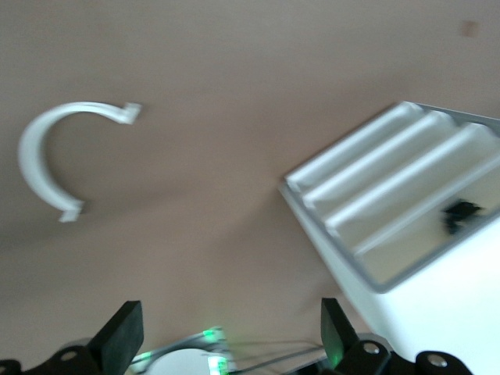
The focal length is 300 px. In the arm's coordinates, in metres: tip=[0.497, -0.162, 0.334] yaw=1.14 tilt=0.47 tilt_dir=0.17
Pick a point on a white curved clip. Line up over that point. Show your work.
White curved clip: pixel (37, 176)
Where the gripper would land: (181, 135)
Offset right in the image ≈ -0.199 m
Offset up in the image ≈ -0.031 m
Image right, in the arm's axes = (cos(yaw), sin(yaw)) = (cos(1.14), sin(1.14)) = (0.418, 0.909)
Image up, in the arm's axes = (-sin(yaw), cos(yaw)) = (-0.909, 0.418)
Move = offset right * image right + offset up * image up = -0.199 * (0.418, 0.909) + (-0.031) * (-0.909, 0.418) = (-0.055, -0.194) m
Goal = tip + move = (0.497, -0.162) + (-0.055, -0.194) = (0.442, -0.356) m
Length of the move = sqrt((-0.055)^2 + (-0.194)^2) = 0.202 m
Lined up to begin with (within 0.02 m)? 0.202 >= 0.02, so no
